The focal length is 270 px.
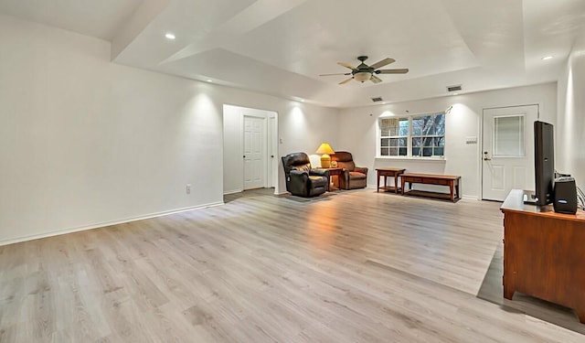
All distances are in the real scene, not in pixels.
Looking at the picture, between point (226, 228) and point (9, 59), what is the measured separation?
11.0ft

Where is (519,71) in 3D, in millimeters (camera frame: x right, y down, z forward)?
(4026, -1766, 4699)

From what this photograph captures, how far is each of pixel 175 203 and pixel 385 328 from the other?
13.9ft

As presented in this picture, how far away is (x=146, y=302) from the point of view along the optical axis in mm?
2023

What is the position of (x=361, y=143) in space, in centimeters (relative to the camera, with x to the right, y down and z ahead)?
(214, -88, 823)

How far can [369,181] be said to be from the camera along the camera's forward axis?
26.7 feet

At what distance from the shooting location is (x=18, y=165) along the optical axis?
332 centimetres

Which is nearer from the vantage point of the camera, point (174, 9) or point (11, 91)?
point (174, 9)

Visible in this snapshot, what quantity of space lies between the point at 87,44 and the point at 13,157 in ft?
5.86

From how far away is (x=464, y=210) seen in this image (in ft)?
16.5

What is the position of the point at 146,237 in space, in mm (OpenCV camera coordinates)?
(-1940, 876, 3527)

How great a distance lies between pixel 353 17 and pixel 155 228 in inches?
154

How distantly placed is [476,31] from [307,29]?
2.00 meters

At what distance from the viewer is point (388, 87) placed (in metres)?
6.55

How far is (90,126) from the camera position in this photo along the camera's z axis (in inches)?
151

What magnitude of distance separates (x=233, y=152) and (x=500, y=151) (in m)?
6.42

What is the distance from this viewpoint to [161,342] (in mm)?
1594

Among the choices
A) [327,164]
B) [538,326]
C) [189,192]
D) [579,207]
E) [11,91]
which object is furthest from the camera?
[327,164]

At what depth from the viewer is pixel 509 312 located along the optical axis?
74.7 inches

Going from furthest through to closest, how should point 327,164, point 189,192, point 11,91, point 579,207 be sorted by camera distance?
1. point 327,164
2. point 189,192
3. point 11,91
4. point 579,207

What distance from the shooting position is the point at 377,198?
6246mm

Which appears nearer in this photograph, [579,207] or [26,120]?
[579,207]
